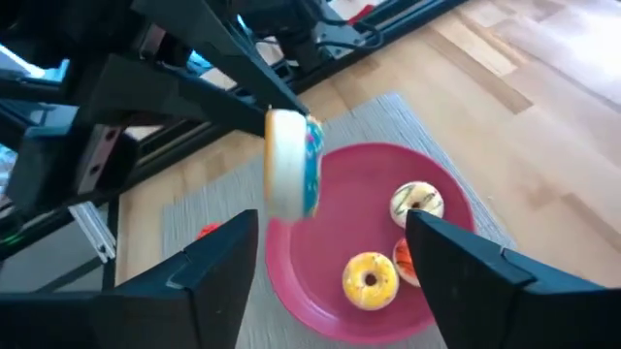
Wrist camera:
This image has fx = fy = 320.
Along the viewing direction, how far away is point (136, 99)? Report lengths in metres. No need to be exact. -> 0.14 m
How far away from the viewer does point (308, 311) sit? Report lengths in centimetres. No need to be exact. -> 29 cm
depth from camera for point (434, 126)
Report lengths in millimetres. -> 365 mm
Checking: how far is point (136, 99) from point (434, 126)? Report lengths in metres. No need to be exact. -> 0.32 m
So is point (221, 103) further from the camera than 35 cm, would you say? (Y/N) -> N
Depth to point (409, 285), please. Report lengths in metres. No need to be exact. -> 0.28 m
